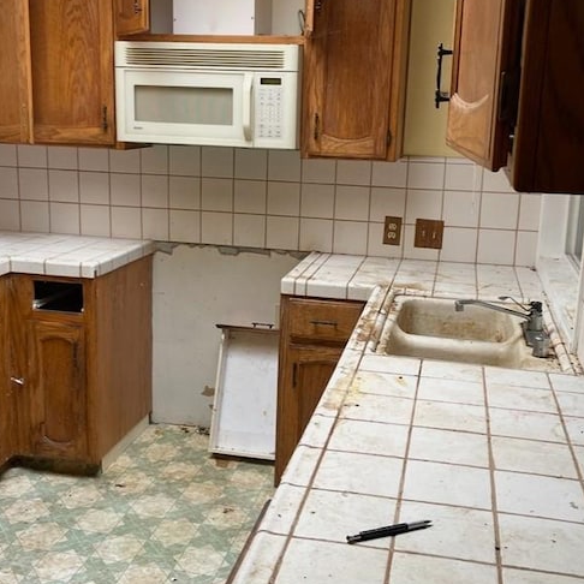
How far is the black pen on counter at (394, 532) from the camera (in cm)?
88.3
